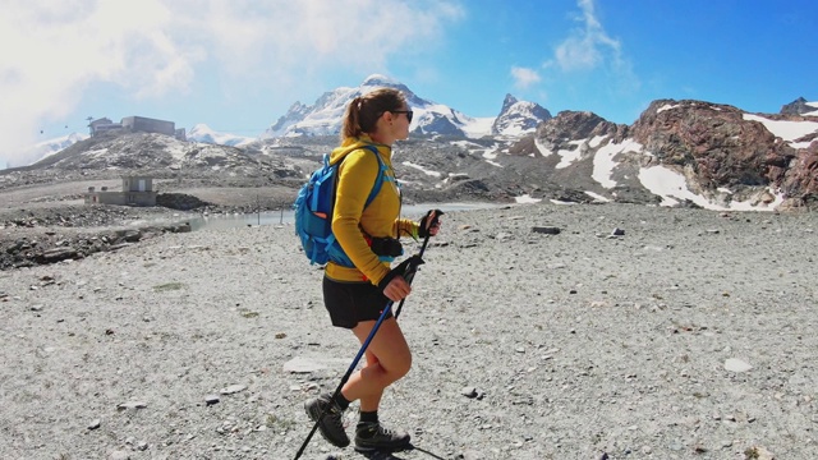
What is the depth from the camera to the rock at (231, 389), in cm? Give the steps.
Opposite edges: (219, 393), (246, 385)
Physical size across the line of sight ≈ 29.0 cm
Size in the image = √((246 - 219)² + (393 - 385)²) = 28 px
Focal length ≈ 560 px
Depth = focal length × physical size / size in the image = 560 × 29.0 / 28 = 580.0 cm
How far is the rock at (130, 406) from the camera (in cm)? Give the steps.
Opposite edges: (116, 406), (148, 405)
Physical size across the line of sight ≈ 31.0 cm
Size in the image = √((148 - 116)² + (406 - 405)²) = 32 px
Depth = focal length × physical size / size in the image = 560 × 31.0 / 32 = 542.5 cm
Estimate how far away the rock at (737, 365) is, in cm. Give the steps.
Opposite edges: (724, 361), (751, 368)
Physical size across the line of sight ≈ 30.2 cm
Size in the image = √((751 - 724)² + (368 - 361)²) = 28 px
Depth = focal length × physical size / size in the image = 560 × 30.2 / 28 = 604.0 cm
